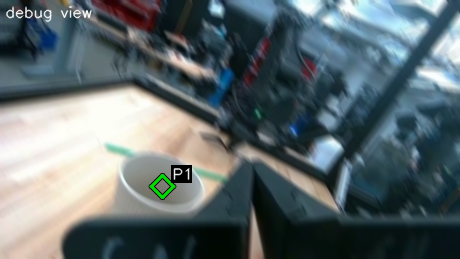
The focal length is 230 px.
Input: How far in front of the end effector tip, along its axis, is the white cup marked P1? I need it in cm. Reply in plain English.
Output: Ignoring sideways offset, the white cup marked P1 is ahead of the fingertips along the tool axis by 12.7 cm.
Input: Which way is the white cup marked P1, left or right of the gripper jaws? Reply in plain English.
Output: To reach the white cup marked P1, the hand has to go left.
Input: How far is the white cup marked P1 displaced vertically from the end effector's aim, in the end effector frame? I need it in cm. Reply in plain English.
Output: In the end effector frame, the vertical misalignment between the approach axis and the white cup marked P1 is 9.1 cm down.
